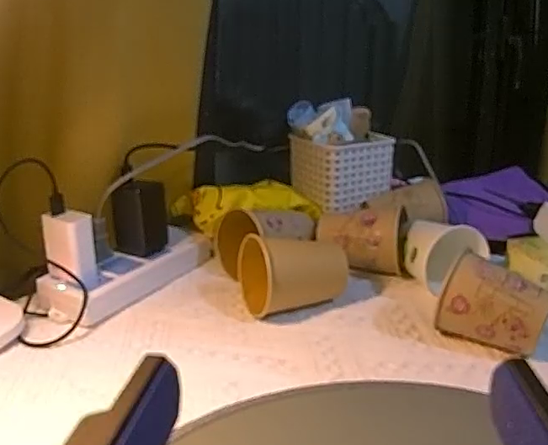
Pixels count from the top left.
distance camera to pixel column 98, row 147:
46.5 centimetres.
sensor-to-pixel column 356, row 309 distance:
44.9 centimetres.
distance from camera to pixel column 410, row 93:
118.7 centimetres.
